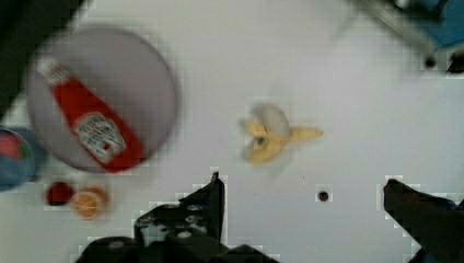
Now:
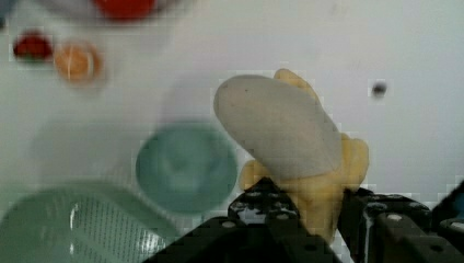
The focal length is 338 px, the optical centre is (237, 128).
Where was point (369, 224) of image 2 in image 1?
on the gripper
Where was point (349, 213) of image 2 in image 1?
on the gripper
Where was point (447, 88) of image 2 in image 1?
out of view
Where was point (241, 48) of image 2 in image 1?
out of view
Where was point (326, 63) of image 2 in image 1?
out of view
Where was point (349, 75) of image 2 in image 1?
out of view
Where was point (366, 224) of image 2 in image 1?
on the gripper
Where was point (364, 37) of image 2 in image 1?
out of view
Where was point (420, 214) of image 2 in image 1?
on the gripper
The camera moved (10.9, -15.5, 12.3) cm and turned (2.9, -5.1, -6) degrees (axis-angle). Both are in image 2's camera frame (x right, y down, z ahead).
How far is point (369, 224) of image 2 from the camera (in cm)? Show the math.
Match in image 1: it moves with the camera, so can't triangulate
Depth ≈ 12.4 cm
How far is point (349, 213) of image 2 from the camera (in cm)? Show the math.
Match in image 1: it moves with the camera, so can't triangulate
Depth ≈ 14.6 cm
